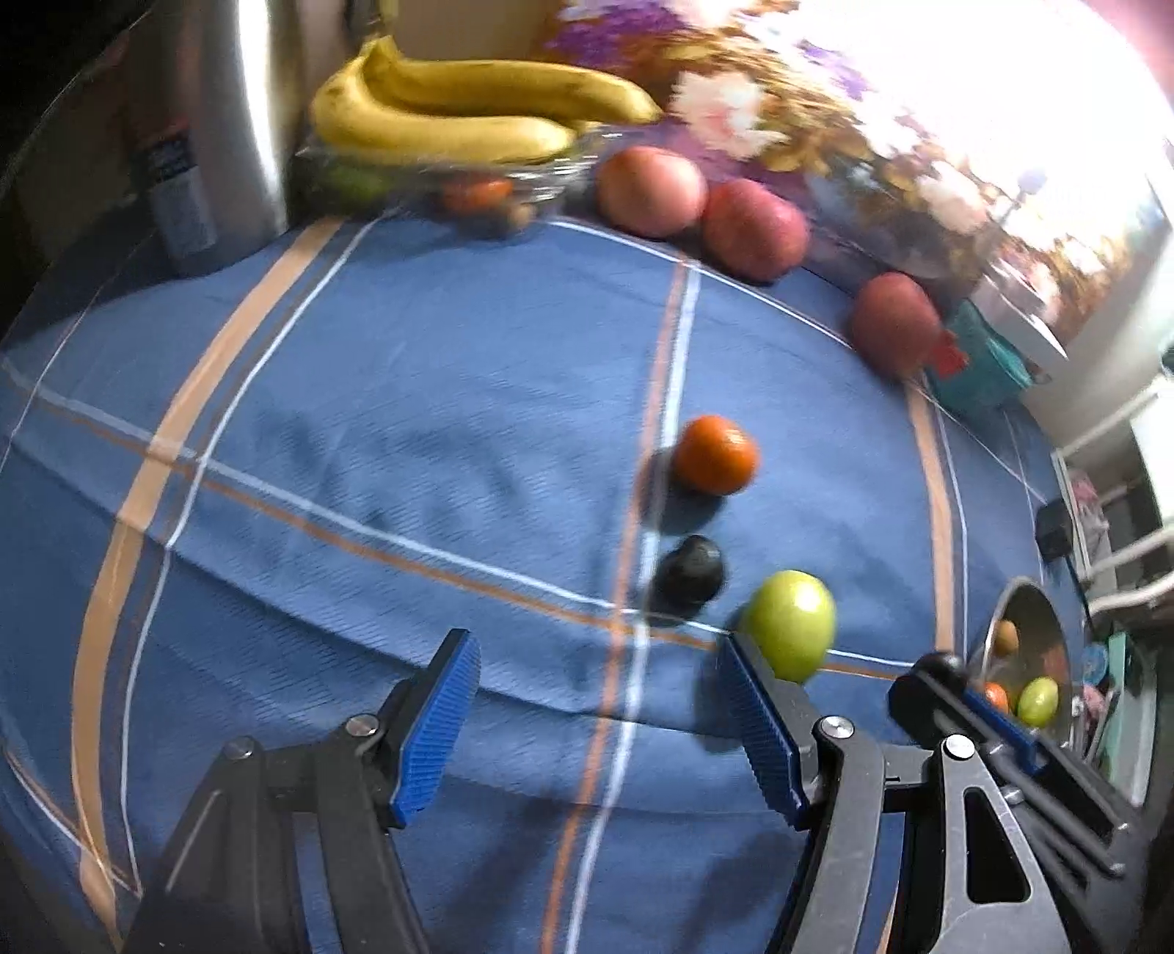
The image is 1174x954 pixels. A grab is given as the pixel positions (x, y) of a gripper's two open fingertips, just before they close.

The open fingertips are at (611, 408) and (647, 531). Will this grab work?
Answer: No

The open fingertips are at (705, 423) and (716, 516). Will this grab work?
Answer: Yes

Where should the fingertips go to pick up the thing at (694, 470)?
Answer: [[660, 420], [750, 514]]

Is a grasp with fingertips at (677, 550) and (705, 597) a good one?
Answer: No

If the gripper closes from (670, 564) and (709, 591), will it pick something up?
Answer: No

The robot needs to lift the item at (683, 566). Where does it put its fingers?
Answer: [[663, 521], [717, 626]]

